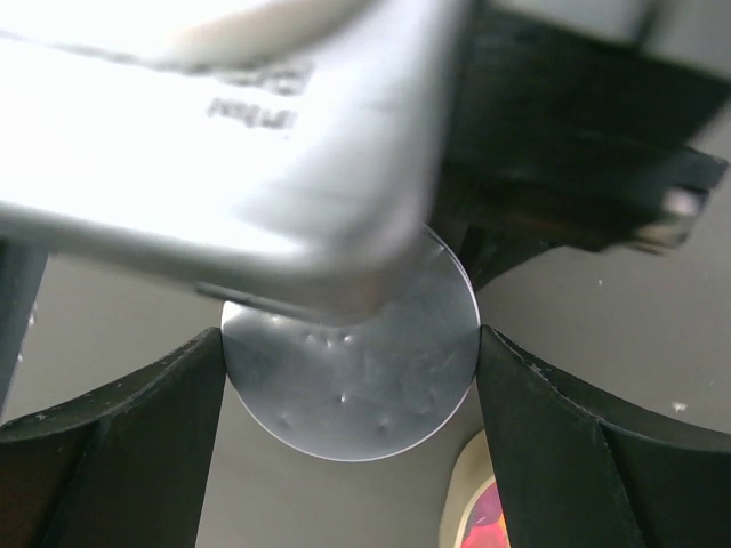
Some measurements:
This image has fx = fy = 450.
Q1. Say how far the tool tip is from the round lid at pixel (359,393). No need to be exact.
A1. 18 mm

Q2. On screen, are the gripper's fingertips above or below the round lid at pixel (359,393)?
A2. above

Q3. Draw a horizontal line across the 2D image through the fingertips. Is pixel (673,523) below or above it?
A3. below

